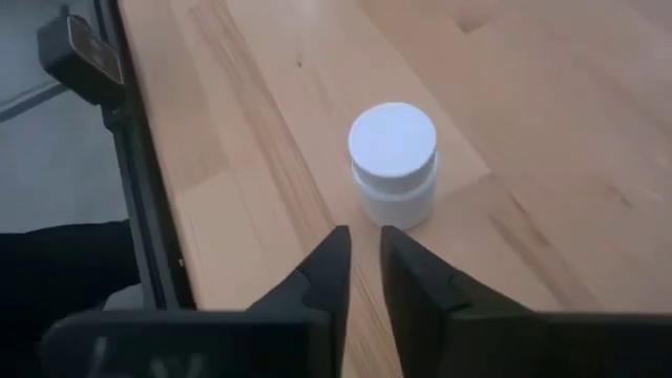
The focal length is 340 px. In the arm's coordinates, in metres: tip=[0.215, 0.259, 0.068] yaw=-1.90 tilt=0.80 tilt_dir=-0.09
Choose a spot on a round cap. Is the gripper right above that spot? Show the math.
Round cap: at (393, 131)
Where the gripper would land: (390, 284)
Offset right in the image ≈ 0.010 m
Offset up in the image ≈ 0.050 m
Image right, in the arm's axes = (cos(yaw), sin(yaw)) = (cos(-1.90), sin(-1.90)) = (-0.323, -0.946)
Image up, in the arm's axes = (-sin(yaw), cos(yaw)) = (0.946, -0.323)
Move = offset right * image right + offset up * image up = 0.010 * (-0.323, -0.946) + 0.050 * (0.946, -0.323) = (0.044, -0.026) m
Goal = tip + move = (0.215, 0.259) + (0.044, -0.026) = (0.259, 0.233) m
Length of the move = sqrt(0.044^2 + (-0.026)^2) = 0.051 m
Lined up (within 0.02 m)? 0.051 >= 0.02, so no
